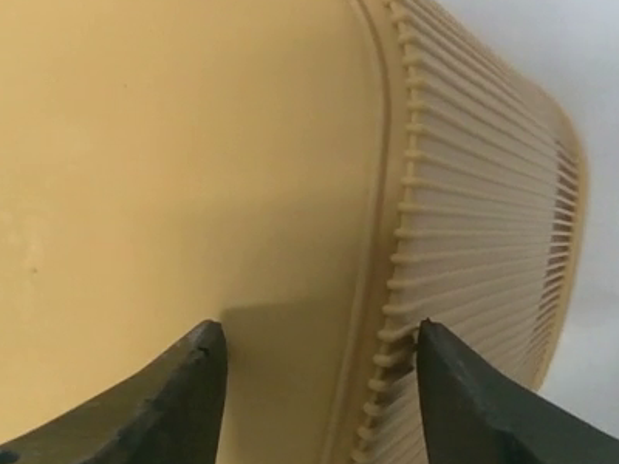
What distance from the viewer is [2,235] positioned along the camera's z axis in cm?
17.6

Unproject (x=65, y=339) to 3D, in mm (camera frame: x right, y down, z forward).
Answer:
(-62, 28, 168)

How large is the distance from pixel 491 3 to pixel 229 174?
0.33 m

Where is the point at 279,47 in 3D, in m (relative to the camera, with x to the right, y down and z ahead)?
(-0.006, -0.040, 0.143)

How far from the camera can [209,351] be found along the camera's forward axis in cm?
12.3

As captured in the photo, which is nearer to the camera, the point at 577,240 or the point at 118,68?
the point at 118,68

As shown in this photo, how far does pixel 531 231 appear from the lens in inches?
10.09

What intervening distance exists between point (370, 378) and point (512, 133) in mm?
110

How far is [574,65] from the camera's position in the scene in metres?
0.40

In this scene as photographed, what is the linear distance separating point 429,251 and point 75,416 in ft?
0.28

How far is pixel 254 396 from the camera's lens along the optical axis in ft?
0.48

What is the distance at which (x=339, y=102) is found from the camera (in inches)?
5.45

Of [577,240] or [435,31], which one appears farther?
[577,240]

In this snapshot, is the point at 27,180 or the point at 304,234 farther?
the point at 27,180

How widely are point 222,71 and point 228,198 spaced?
0.093 feet

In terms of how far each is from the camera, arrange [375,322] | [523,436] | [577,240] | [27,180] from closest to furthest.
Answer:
[523,436] → [375,322] → [27,180] → [577,240]

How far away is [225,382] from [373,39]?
77mm

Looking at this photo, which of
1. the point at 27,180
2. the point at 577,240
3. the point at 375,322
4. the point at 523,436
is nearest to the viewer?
the point at 523,436

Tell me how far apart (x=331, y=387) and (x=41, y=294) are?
0.270ft

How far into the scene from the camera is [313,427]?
141 mm

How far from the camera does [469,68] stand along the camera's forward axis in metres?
0.17

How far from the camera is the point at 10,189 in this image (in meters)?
0.17

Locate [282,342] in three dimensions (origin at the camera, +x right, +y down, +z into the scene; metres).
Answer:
(-0.006, 0.024, 0.144)
